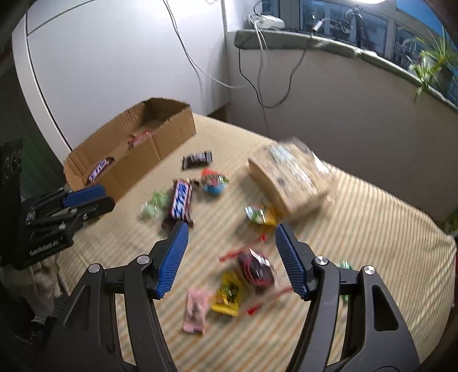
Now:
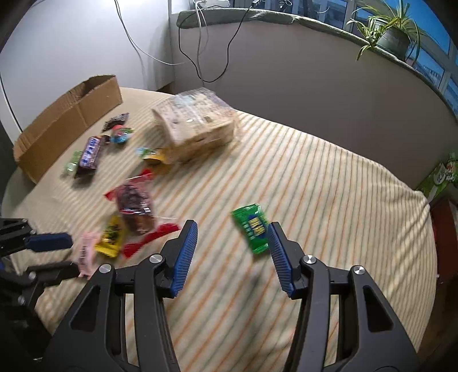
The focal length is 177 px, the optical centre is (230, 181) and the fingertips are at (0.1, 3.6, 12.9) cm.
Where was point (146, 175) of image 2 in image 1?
[262, 239]
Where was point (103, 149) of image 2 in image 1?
[192, 195]
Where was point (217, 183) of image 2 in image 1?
[319, 244]
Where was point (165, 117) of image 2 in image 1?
[271, 175]
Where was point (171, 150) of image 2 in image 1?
[285, 215]
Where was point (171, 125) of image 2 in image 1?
[279, 186]
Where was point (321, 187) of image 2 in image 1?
[388, 244]
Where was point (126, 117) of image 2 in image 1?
[210, 157]
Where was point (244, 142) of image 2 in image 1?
[334, 202]
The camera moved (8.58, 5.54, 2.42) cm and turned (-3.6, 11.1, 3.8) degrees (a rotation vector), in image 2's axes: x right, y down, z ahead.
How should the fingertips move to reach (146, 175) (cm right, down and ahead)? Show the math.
In image 1: (262, 239)
Lens distortion: too large to triangulate
Depth ≈ 16.5 cm
Right of the camera ≈ -8.5 cm
Down from the camera ≈ -0.6 cm
Offset = (right, down, depth) − fingertips = (-8.5, -0.6, 16.5) − (0.1, 3.6, 12.9) = (-8.6, -4.2, 3.6) cm
If I closed now, would that point be between the fingertips? no
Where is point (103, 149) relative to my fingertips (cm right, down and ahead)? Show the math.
In image 1: (192, 195)
Lens distortion: too large to triangulate
Depth ≈ 20.5 cm
Right of the camera ≈ -18.3 cm
Down from the camera ≈ -4.6 cm
Offset = (right, down, depth) − fingertips = (-18.3, -4.6, 20.5) − (0.1, 3.6, 12.9) = (-18.4, -8.2, 7.6) cm
If I closed now, would that point be between the fingertips? no
